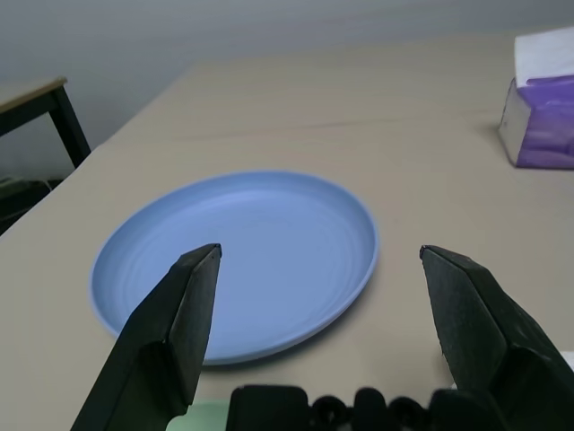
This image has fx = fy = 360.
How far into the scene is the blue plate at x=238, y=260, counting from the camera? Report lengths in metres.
0.258 metres

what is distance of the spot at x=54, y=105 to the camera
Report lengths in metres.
1.196 metres

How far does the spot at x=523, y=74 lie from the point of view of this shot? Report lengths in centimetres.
32.9 centimetres

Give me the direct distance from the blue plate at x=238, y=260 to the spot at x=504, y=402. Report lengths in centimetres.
20.1 centimetres

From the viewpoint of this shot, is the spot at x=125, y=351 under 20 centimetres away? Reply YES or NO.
YES

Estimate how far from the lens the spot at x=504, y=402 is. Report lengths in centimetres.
7.6 centimetres

